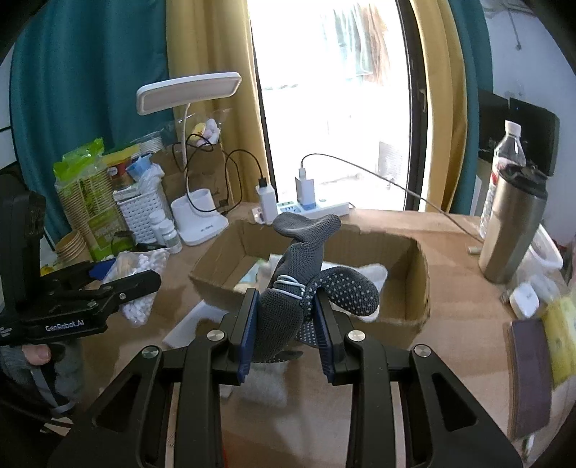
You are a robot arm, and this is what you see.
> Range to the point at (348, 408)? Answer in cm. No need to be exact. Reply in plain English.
That's 15 centimeters.
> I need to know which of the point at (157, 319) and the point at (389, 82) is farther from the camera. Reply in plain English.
The farther one is the point at (389, 82).
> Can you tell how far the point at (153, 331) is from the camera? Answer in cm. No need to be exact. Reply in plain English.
Roughly 25 centimeters from the viewpoint.
